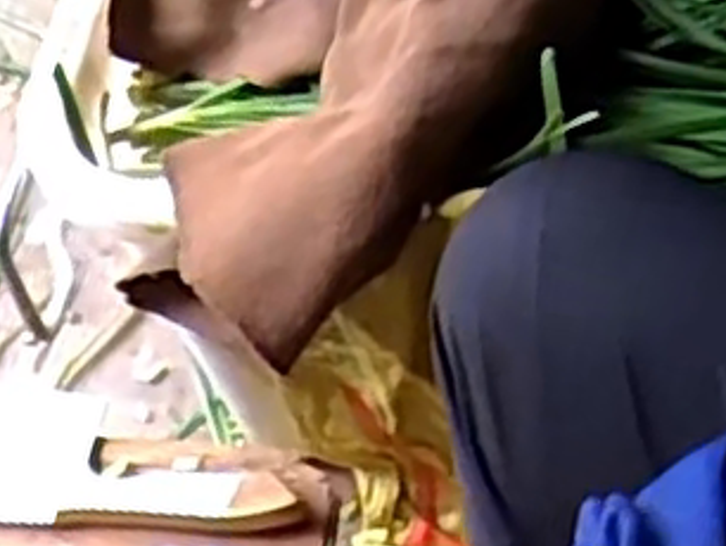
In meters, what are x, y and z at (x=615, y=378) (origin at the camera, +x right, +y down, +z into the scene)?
(0.091, 0.038, 0.518)

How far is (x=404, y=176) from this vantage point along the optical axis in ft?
2.105

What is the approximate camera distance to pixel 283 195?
0.641 meters

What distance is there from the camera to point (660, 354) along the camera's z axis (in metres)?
0.523

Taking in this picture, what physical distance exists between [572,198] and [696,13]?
0.229 metres

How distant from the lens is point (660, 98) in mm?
701

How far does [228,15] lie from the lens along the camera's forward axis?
774 mm

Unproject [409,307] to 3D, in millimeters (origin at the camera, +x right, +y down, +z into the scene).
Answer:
(21, 16, 664)

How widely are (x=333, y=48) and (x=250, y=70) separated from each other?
4.9cm

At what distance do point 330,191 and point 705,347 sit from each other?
7.31 inches

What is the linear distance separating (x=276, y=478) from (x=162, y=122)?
19.6 centimetres

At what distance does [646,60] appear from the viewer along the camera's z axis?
714 millimetres

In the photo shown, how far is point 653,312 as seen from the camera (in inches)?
20.75

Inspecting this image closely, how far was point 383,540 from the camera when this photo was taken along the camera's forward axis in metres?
0.951

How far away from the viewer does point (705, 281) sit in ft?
1.759

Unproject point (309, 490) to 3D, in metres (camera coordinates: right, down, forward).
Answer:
(-0.025, 0.102, 0.691)

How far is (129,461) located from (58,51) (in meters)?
0.215

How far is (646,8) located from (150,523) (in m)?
0.353
